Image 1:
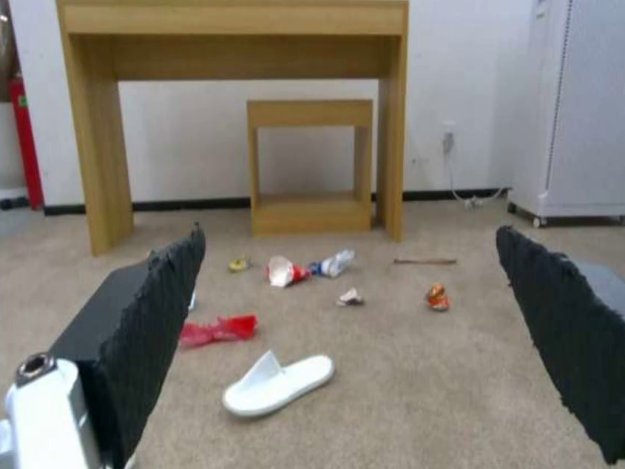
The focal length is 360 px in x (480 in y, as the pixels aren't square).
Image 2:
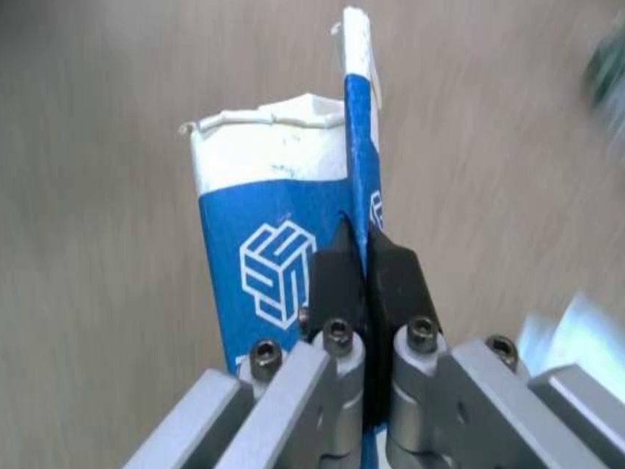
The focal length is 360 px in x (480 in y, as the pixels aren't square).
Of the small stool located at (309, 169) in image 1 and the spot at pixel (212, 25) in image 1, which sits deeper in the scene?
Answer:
the small stool located at (309, 169) in image 1
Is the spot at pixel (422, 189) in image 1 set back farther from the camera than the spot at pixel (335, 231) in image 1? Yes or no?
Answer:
yes
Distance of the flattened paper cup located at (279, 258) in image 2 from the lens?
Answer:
16 centimetres
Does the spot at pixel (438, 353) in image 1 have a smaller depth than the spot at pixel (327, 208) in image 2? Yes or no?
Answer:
no
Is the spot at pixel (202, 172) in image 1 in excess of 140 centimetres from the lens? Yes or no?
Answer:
yes
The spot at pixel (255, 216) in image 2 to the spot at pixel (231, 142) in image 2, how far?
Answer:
3 centimetres
